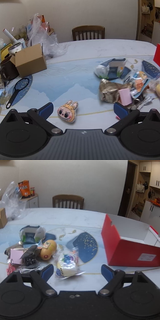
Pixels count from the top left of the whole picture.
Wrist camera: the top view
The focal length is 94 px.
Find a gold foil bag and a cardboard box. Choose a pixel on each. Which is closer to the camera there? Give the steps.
Gold foil bag: pixel (110, 92), depth ≈ 23.5 cm
Cardboard box: pixel (31, 61), depth ≈ 35.7 cm
Compare the depths: 23.5 < 35.7
Closer to the camera: gold foil bag
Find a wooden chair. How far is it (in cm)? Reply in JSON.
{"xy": [88, 28], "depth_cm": 113.2}
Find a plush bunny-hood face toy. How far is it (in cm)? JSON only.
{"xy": [68, 113], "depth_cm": 21.3}
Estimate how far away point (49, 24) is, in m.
1.063
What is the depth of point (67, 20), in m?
1.067
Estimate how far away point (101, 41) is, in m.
0.645
